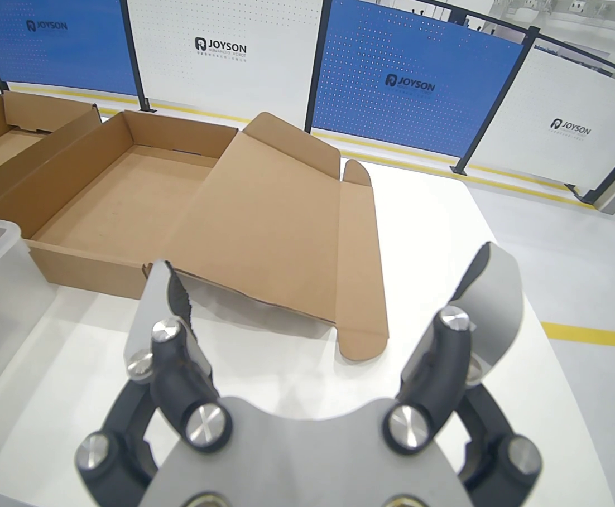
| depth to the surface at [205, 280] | 26.6 centimetres. |
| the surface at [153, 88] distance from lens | 223.6 centimetres. |
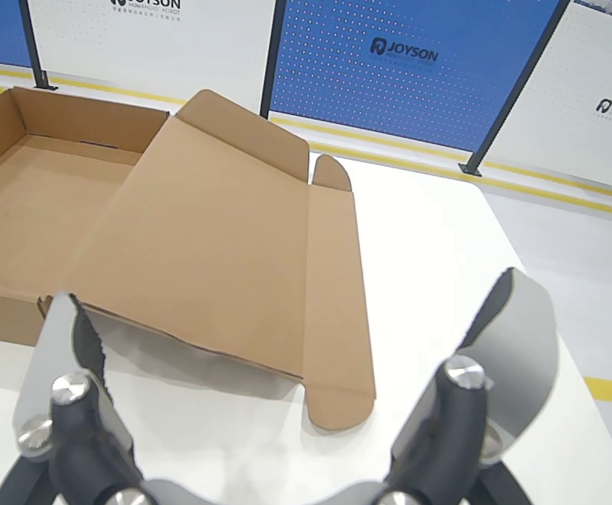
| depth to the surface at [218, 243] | 35.1 centimetres. |
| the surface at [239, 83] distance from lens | 230.8 centimetres. |
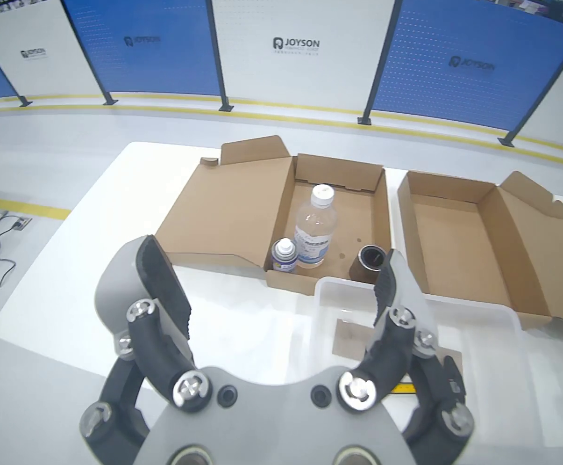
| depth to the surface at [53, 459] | 62.5 centimetres. |
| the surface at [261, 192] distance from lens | 49.0 centimetres. |
